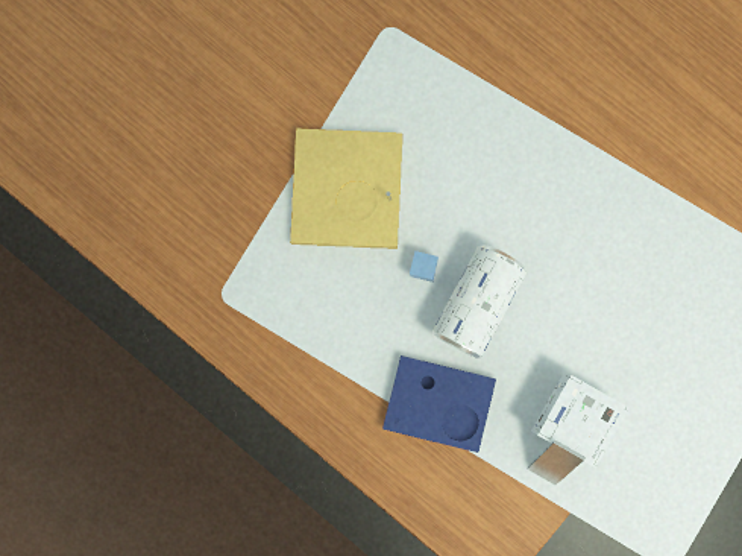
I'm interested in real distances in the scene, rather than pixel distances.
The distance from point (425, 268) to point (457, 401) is 16.5 centimetres.
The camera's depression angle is 81°.
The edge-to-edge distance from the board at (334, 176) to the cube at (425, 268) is 2.3 centimetres.
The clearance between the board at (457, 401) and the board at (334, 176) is 13.1 centimetres.
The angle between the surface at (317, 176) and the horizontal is 0°.
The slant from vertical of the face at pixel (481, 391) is 90°.
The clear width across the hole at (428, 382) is 1.6 centimetres.
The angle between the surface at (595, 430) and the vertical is 90°.
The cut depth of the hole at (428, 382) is 1.4 centimetres.
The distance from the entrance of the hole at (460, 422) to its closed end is 0.8 centimetres.
